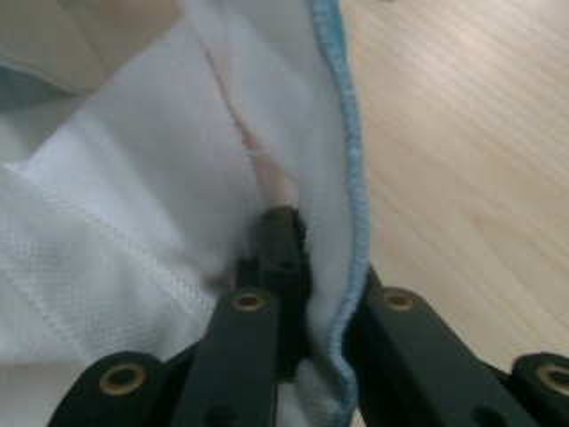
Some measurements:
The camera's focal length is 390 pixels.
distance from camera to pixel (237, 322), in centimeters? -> 6.5 cm
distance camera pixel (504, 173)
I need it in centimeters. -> 16.1 cm
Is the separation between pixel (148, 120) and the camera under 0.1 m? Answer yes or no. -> no
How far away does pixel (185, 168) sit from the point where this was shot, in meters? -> 0.142 m
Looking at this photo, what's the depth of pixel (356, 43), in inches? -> 6.9 in
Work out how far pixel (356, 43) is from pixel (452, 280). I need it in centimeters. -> 11.0 cm
